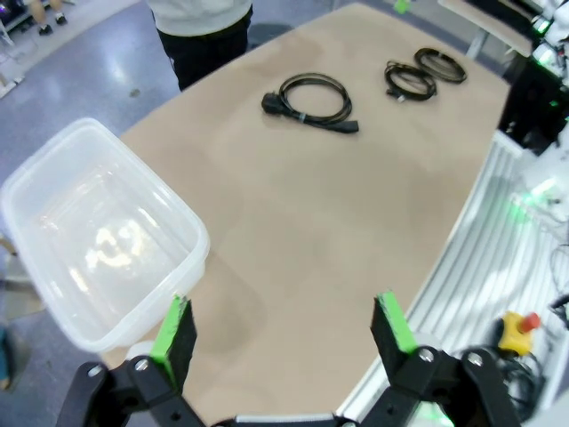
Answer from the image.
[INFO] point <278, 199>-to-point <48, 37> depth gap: 178.4 centimetres
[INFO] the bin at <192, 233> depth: 38.4 centimetres
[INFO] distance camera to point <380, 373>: 53.2 centimetres
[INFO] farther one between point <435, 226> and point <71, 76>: point <71, 76>
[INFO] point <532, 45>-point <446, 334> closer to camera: point <446, 334>
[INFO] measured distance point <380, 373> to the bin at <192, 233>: 42.1 centimetres
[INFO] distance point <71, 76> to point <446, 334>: 282.5 centimetres
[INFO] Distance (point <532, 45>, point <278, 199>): 179.4 centimetres
